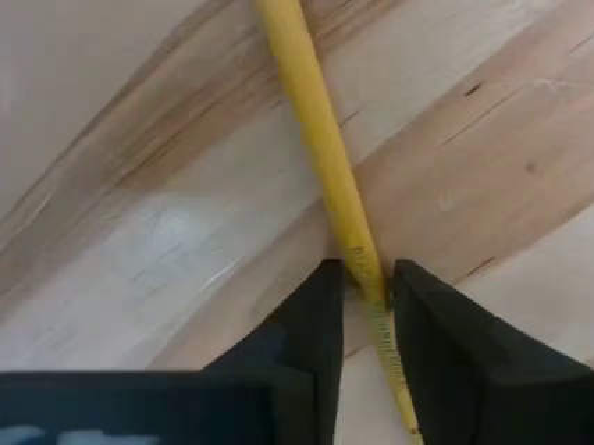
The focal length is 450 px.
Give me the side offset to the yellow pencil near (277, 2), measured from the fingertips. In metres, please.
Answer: Probably 0.018 m to the left.
